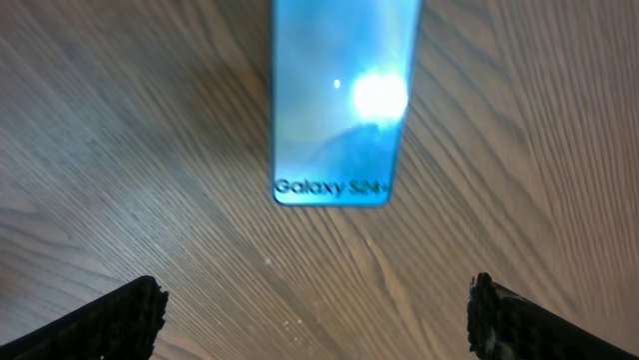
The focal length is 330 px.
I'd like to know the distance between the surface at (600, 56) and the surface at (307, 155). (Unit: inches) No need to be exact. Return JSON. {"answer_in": 7}
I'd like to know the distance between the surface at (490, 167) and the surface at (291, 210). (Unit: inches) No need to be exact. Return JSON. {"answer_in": 5}
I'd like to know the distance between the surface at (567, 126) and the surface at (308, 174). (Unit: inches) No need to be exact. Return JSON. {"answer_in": 7}
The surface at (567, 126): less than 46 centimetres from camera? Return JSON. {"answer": true}
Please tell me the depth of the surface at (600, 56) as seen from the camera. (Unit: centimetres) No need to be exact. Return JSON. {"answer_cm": 19}
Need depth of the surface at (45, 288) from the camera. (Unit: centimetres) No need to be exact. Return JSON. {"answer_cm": 22}
